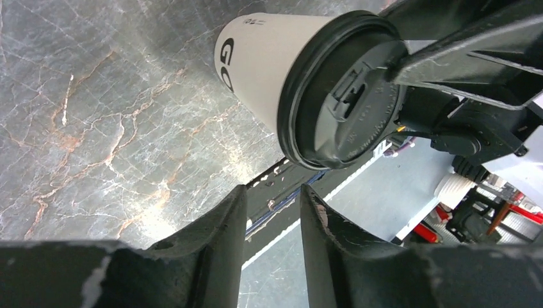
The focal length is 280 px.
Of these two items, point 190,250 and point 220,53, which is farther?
point 220,53

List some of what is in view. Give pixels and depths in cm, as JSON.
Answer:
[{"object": "tabletop", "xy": [96, 108], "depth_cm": 18.1}, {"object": "lid", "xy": [349, 90], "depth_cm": 12.6}]

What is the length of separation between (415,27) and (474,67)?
0.044 metres

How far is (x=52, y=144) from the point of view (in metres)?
0.176

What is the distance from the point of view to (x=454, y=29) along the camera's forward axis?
0.580ft

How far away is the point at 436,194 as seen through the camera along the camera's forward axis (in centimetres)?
75.7

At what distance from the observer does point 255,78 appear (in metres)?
0.154

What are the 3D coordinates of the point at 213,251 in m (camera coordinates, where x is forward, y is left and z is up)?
(0.068, 0.015, -0.024)

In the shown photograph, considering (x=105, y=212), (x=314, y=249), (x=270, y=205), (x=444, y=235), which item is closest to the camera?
(x=314, y=249)

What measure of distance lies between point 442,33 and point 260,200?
238 mm

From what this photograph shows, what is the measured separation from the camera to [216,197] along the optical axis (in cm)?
28.5

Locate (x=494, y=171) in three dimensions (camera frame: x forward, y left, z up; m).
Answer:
(0.323, -0.258, -0.019)

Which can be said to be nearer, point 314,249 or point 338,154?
point 314,249

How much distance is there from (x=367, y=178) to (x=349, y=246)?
42.2 centimetres

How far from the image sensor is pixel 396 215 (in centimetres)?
66.2

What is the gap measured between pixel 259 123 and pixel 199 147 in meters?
0.063

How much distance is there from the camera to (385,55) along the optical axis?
5.18 inches

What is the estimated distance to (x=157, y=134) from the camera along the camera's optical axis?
0.704 feet
